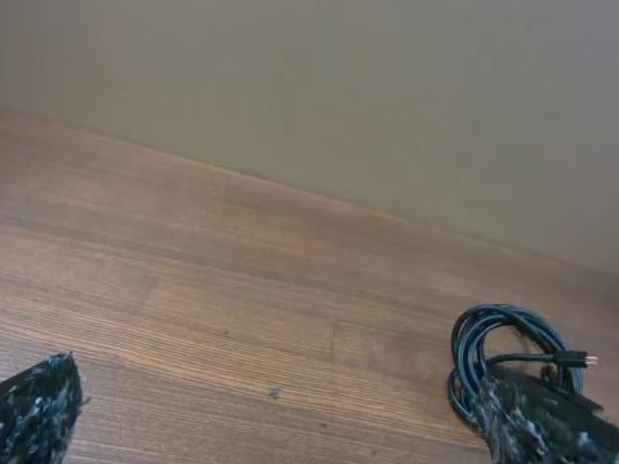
camera range to the point at (121,242)	392 millimeters
estimated depth of the point at (98,369)	272 millimeters
the point at (330,212) depth from viewpoint	595 millimeters
the point at (246,98) distance from the point at (66,54)	247 millimeters
farther one between the point at (66,54) and the point at (533,273)	the point at (533,273)
the point at (254,130) distance from viewpoint	592 millimeters
spatial distance the point at (330,212) to the point at (533,273)	309 millimeters
depth of the point at (246,98)	570 millimeters
